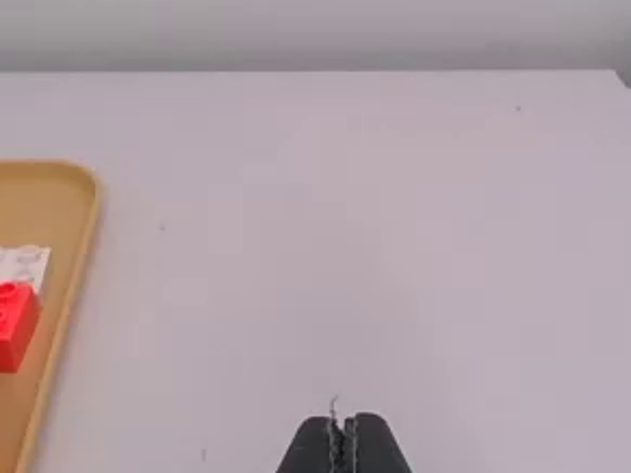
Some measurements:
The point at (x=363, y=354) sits 36 cm from the camera.
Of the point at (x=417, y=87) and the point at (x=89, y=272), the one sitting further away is the point at (x=417, y=87).
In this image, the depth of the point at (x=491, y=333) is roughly 37 cm.
